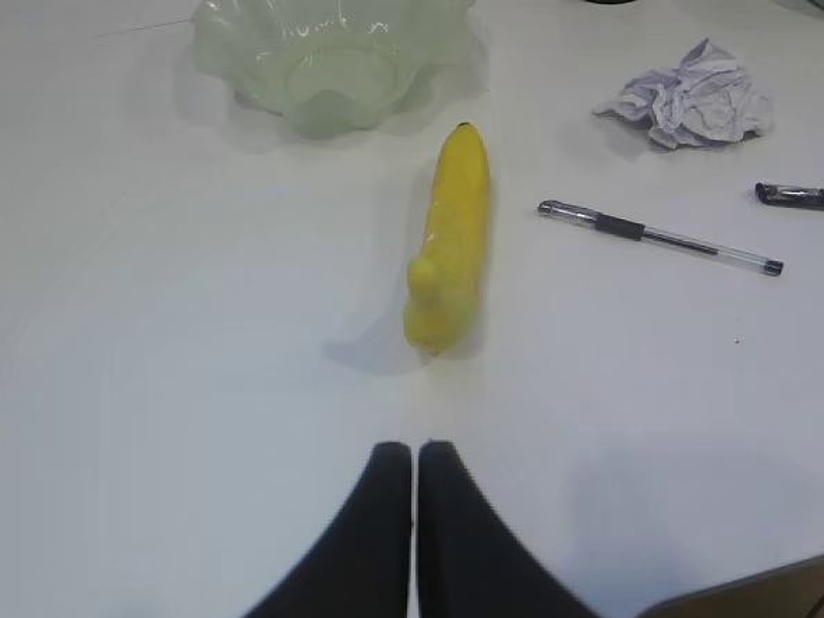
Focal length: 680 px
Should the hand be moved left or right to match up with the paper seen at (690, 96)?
right
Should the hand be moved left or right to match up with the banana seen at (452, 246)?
right
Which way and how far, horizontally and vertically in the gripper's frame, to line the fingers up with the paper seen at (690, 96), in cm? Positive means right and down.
(18.9, -4.1)
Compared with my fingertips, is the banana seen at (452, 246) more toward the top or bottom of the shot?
top
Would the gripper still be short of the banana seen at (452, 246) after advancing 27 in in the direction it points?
no
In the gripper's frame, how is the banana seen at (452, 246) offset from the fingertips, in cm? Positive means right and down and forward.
(2.6, 3.6, 29.1)
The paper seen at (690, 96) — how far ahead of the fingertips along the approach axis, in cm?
38.4
